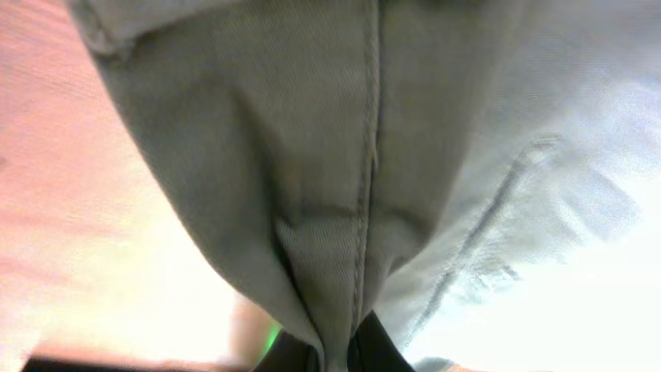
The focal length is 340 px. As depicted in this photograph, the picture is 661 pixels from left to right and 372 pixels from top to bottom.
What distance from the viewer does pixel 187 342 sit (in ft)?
0.842

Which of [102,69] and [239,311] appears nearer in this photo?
[102,69]

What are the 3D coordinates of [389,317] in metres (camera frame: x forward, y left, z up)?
(0.224, -0.038, -0.087)

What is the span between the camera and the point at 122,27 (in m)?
0.101

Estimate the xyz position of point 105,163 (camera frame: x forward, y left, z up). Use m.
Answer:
(0.140, 0.095, 0.010)

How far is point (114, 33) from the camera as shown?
0.102m

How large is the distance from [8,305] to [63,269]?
0.067 meters

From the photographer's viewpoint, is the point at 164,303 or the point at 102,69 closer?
the point at 102,69

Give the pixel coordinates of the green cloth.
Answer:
(351, 207)

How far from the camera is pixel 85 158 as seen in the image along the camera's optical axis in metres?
0.138

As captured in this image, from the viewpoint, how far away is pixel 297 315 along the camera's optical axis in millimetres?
76

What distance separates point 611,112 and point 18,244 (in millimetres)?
283

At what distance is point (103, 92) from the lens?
118 millimetres

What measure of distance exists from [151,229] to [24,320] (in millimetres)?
151

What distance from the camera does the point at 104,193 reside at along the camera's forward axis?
0.151 metres

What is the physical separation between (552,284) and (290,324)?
198 millimetres

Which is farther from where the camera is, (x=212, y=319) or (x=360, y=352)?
(x=212, y=319)

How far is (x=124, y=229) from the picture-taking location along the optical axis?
0.168 meters
